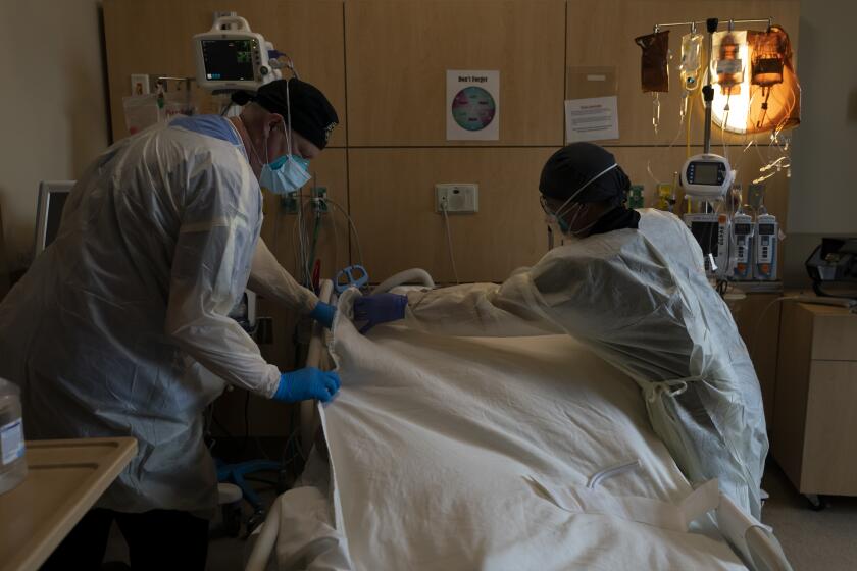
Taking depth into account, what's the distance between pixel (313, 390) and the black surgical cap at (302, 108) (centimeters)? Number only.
70.9
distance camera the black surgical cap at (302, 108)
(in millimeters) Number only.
2158
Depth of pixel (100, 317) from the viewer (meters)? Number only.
1.993
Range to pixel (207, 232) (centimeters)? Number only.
192.3
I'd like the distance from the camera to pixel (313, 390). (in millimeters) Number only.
2107
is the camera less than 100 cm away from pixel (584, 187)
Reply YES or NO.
NO
